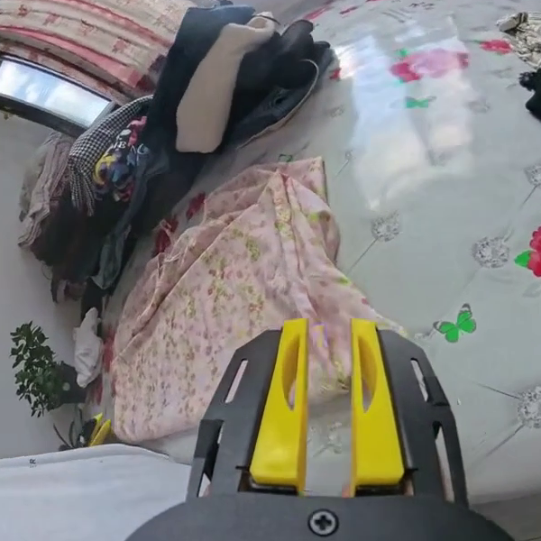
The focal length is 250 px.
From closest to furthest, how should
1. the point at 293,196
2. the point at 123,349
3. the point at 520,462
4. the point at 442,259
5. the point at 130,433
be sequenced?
1. the point at 520,462
2. the point at 442,259
3. the point at 293,196
4. the point at 130,433
5. the point at 123,349

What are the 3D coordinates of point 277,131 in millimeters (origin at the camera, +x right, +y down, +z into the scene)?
(6, -364, 625)

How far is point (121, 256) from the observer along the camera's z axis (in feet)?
3.764

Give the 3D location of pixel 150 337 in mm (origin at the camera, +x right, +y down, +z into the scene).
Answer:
(-371, 185, 715)

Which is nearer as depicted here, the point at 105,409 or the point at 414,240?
the point at 414,240

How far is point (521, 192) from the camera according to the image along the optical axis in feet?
0.682

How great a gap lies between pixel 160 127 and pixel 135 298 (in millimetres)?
593

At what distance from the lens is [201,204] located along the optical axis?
75.9 cm

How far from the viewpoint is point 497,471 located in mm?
123

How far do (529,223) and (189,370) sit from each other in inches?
24.77

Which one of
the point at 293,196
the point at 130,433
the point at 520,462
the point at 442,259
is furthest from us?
the point at 130,433

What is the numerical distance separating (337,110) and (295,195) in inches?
9.57

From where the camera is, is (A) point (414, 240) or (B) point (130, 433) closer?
(A) point (414, 240)

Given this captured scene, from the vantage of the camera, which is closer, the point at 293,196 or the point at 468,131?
the point at 468,131

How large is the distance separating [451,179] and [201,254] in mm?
515

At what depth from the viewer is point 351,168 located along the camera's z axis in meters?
0.404

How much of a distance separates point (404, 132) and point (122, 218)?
97.9 centimetres

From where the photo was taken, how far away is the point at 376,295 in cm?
29.3

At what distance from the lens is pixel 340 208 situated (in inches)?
15.17

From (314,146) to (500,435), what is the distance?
560mm

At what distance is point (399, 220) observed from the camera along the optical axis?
0.309m

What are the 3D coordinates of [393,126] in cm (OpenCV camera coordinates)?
(19.7, -26.1, 37.8)

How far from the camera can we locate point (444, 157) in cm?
29.6
